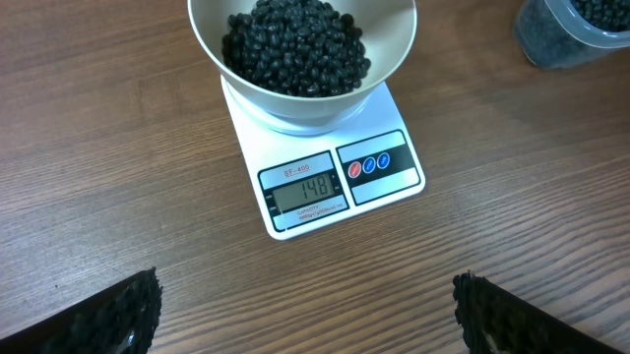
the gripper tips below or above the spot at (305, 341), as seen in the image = Above
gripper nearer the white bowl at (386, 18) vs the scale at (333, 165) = The scale
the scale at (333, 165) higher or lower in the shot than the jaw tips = Higher
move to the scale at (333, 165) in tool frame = Right by 1.6 cm; down by 4.4 cm; forward by 19.1 cm
